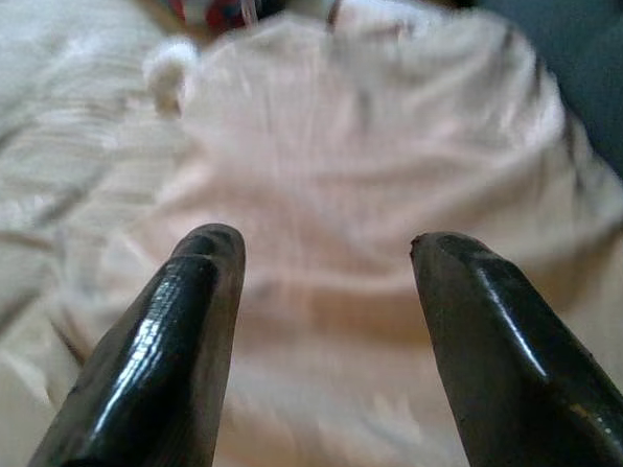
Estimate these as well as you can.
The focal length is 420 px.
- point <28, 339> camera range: 33.7 cm
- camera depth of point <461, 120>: 35.1 cm
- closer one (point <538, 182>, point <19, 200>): Point <538, 182>
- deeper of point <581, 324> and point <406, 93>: Point <406, 93>
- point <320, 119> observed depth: 34.9 cm
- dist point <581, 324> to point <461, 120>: 19.2 cm
